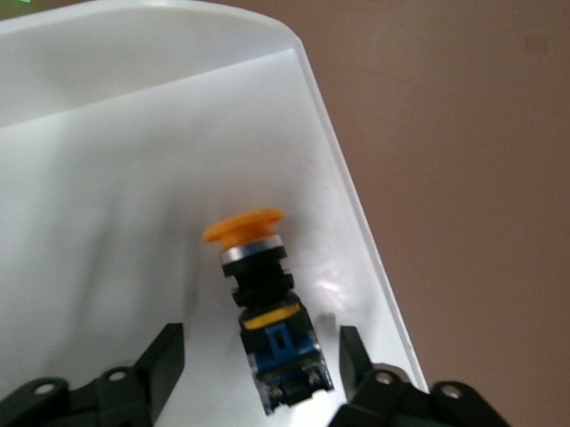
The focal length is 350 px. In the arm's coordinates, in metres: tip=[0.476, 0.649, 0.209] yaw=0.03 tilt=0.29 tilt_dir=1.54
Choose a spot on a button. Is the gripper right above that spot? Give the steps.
Button: pixel (263, 302)
Where the gripper would land: (264, 340)
Error right in the image ≈ 0.001 m
Error up in the image ≈ 0.019 m
Image right, in the arm's axes = (cos(yaw), sin(yaw)) = (cos(0.03), sin(0.03)) = (1.000, 0.030)
Image up, in the arm's axes = (-sin(yaw), cos(yaw)) = (-0.030, 1.000)
Move = error right × image right + error up × image up = 0.001 × (1.000, 0.030) + 0.019 × (-0.030, 1.000) = (0.000, 0.019) m
Target = tip + move = (0.476, 0.649) + (0.000, 0.019) = (0.476, 0.668) m
Distance to move = √(0.000² + 0.019²) = 0.019 m
Lined up (within 0.02 m)? 0.019 < 0.02, so yes
